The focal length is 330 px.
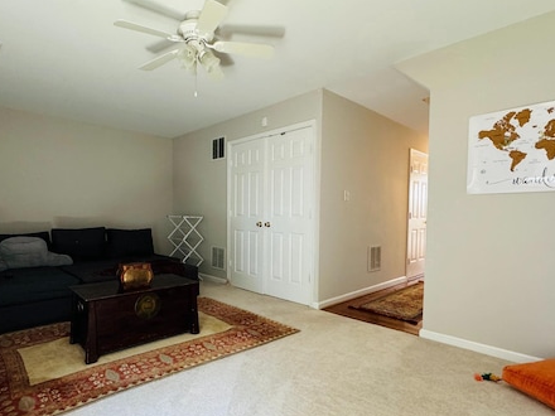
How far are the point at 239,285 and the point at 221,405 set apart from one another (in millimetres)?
2878

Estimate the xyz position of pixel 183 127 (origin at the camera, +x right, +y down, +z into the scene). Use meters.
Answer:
(-1.48, -1.22, 5.09)

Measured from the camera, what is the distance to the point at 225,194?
4759 mm

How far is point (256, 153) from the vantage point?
14.3ft

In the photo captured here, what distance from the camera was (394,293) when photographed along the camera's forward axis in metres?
4.41

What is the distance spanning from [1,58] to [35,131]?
170cm

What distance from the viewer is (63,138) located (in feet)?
14.6

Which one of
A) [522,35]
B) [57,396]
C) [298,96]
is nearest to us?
[57,396]

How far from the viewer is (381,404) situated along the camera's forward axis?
5.98 feet

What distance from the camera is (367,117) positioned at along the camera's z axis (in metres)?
4.29

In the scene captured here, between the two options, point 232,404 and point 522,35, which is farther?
point 522,35

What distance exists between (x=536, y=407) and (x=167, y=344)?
2.33m

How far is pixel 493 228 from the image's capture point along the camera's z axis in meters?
2.64

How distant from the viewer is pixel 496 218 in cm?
263

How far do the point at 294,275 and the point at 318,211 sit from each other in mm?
823

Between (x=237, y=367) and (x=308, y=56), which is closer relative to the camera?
(x=237, y=367)

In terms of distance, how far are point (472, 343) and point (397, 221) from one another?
2.32m

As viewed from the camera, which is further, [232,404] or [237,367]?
[237,367]

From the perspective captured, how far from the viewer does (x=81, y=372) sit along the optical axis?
1945mm

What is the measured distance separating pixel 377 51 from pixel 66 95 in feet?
10.7

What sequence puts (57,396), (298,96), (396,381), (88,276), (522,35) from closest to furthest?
(57,396), (396,381), (522,35), (88,276), (298,96)

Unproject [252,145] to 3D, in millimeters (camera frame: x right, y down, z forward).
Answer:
(-349, -805, 4408)

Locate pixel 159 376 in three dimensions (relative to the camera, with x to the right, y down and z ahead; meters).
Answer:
(-0.75, 1.07, 1.96)
